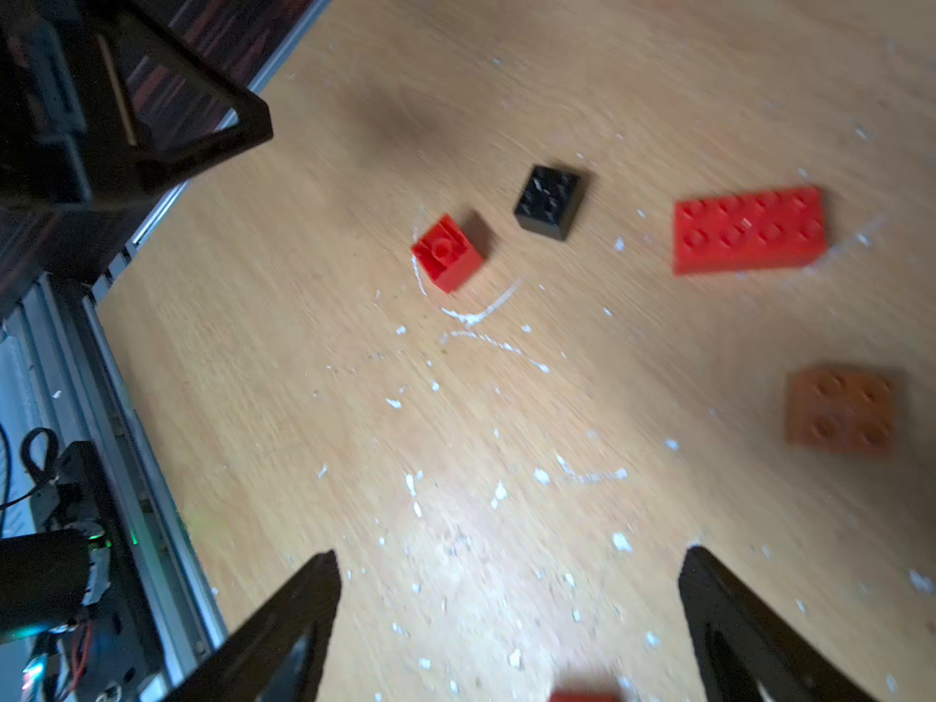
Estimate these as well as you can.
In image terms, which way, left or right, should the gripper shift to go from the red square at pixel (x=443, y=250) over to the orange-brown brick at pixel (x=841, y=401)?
right

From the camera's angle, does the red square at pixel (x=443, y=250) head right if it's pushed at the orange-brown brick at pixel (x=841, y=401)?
yes

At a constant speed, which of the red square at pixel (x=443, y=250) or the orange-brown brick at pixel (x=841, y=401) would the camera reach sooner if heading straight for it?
the orange-brown brick

